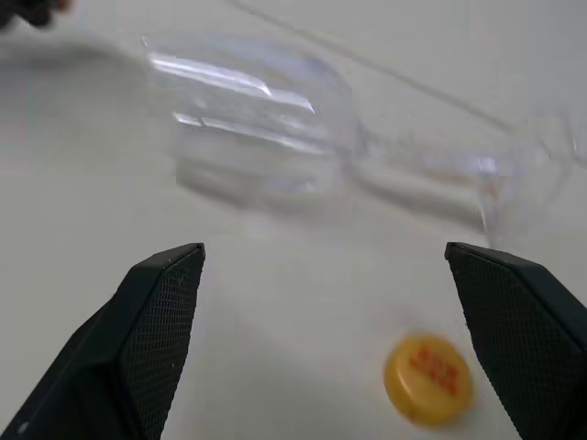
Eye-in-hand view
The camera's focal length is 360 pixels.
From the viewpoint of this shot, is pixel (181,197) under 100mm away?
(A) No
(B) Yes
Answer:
(A)
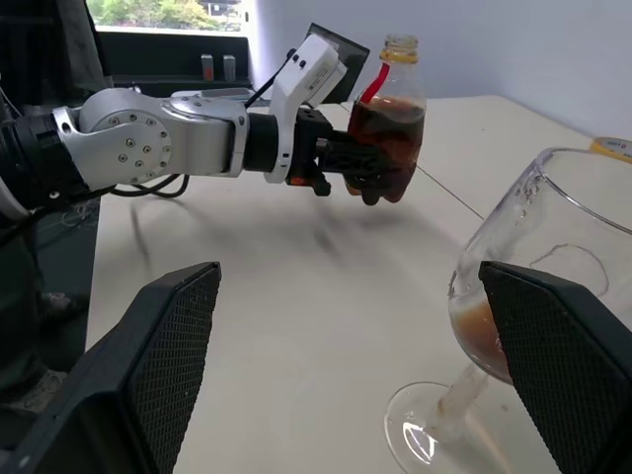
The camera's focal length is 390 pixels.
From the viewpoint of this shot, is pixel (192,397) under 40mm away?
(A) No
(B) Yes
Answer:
(A)
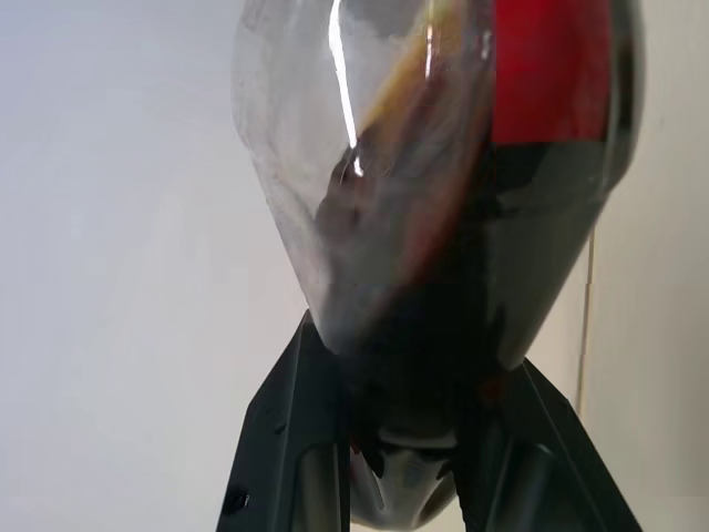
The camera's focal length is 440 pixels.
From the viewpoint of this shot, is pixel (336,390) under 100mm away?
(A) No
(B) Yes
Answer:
(B)
